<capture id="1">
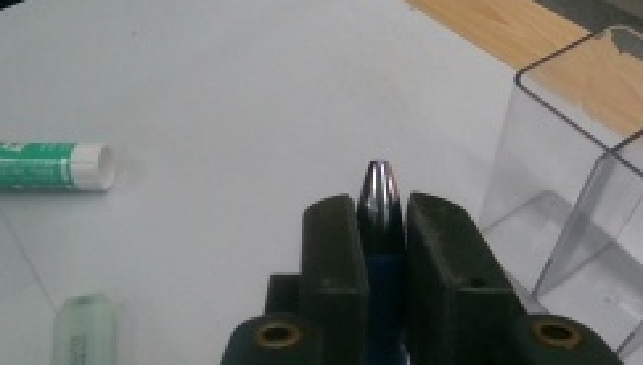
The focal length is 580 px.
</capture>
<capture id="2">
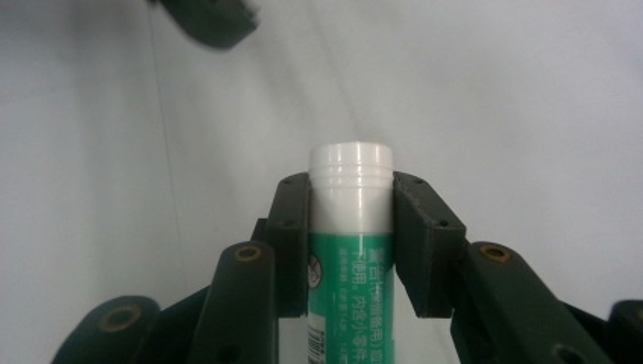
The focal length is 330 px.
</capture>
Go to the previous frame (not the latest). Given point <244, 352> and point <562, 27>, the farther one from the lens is point <562, 27>.
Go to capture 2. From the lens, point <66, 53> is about 17.9 cm away.
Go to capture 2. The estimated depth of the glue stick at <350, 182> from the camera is 7.7 cm.
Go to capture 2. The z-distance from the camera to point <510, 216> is 14.7 cm.
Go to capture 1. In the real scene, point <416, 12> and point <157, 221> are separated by 23.6 cm, point to point.
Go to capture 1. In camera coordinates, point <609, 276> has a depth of 20.8 cm.
